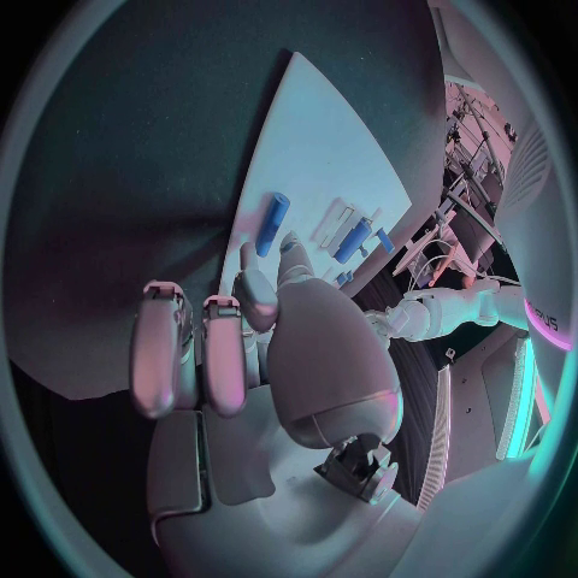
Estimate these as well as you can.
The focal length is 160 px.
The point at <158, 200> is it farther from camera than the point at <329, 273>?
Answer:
No
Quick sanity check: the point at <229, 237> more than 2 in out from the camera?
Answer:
Yes
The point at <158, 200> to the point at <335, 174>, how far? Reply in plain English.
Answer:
Estimated: 5.8 in.
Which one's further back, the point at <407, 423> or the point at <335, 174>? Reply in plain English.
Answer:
It's the point at <407, 423>.
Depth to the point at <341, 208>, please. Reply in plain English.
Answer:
It's 6.6 in away.
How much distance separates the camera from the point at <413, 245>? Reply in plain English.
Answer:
I'd estimate 50.5 in.
